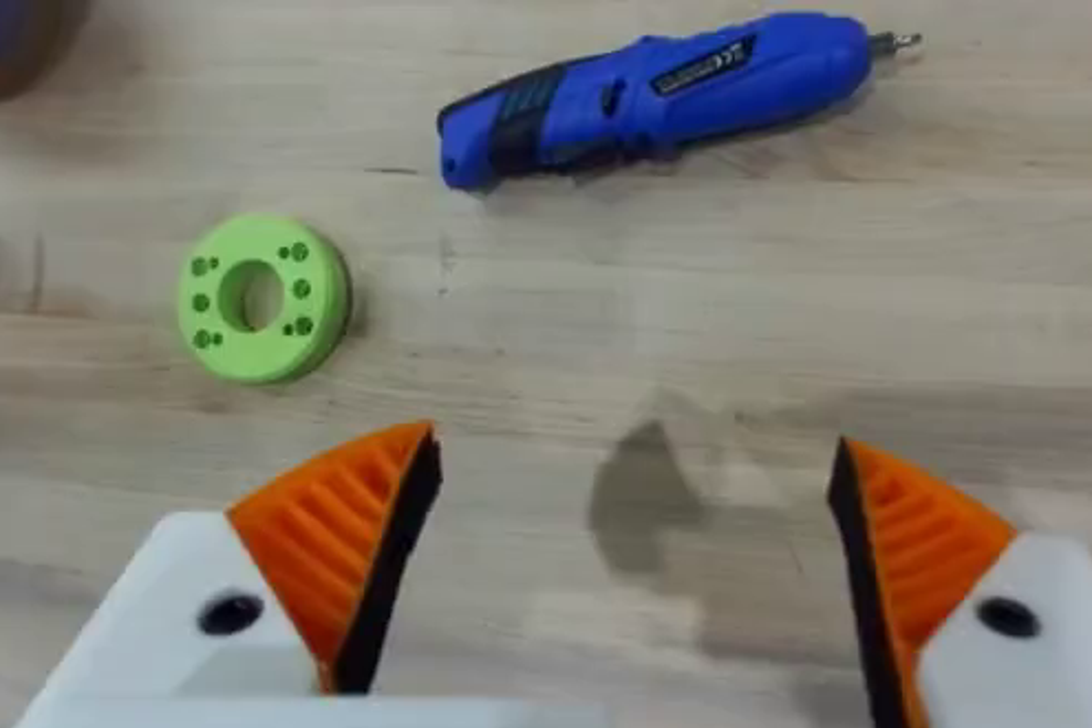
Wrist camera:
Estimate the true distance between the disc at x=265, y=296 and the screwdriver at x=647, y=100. Close to 227 millimetres.
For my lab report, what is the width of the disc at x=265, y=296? I'd say 91 millimetres.
